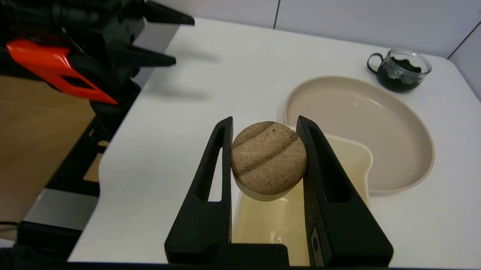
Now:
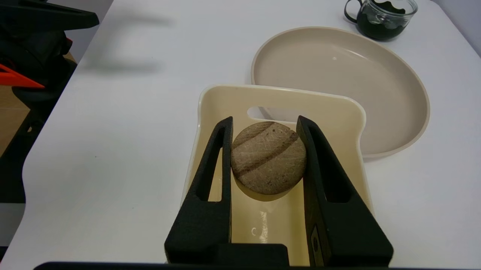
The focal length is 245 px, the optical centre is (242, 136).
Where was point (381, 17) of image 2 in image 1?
[398, 73]
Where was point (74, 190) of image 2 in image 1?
[137, 188]
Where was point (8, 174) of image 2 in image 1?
[75, 169]
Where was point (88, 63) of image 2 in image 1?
[152, 87]
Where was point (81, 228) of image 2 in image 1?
[141, 218]
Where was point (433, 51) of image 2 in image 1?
[445, 106]
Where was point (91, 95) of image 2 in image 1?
[153, 114]
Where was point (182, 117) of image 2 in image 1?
hidden
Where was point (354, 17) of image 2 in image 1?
[376, 69]
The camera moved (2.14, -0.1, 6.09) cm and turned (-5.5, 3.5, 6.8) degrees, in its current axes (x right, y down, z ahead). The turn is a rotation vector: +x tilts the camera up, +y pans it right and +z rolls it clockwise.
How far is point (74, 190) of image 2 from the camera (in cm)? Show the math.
In image 1: (137, 188)
Lens distortion: small
With the camera's turn undone = (137, 188) rotated by (5.5, -3.5, -6.8) degrees = (127, 178)
Disparity in x = 127 − 74 = 53 px
Pixels from centre = 127 − 242 = -115 px
Depth = (focal length × move right − pixels from centre × move ahead) / disparity = (245 × 2.14 − (-115) × 6.09) / 53 = (524.3 − (-700.35)) / 53 = 1224.65 / 53 = 23.1 cm
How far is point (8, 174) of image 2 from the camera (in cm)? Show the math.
In image 1: (75, 169)
Lens distortion: small
With the camera's turn undone = (75, 169) rotated by (5.5, -3.5, -6.8) degrees = (58, 167)
Disparity in x = 58 − 8 = 50 px
Pixels from centre = 58 − 242 = -184 px
Depth = (focal length × move right − pixels from centre × move ahead) / disparity = (245 × 2.14 − (-184) × 6.09) / 50 = (524.3 − (-1120.56)) / 50 = 1644.86 / 50 = 32.9 cm
